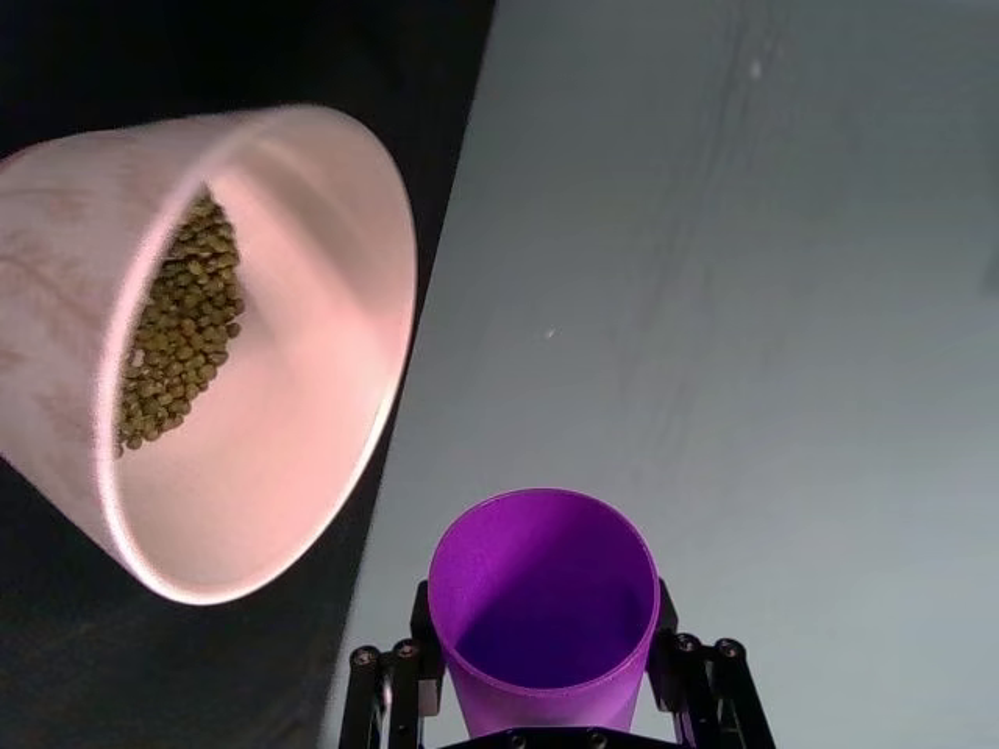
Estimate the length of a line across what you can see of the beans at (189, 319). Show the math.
Real span ~ 7.9 cm
Edges: (145, 442), (227, 218)
Span in pixels = sqrt((227 - 145)**2 + (442 - 218)**2) = 239 px
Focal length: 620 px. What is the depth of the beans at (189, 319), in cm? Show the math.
Depth = focal length * real span / span in pixels = 620 * 7.9 / 239 = 20.5 cm
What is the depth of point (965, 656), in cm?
63.2
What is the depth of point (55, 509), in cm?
19.3
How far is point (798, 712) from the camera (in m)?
0.674
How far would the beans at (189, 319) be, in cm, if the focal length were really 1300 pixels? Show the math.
Depth = focal length * real span / span in pixels = 1300 * 7.9 / 239 = 43.0 cm
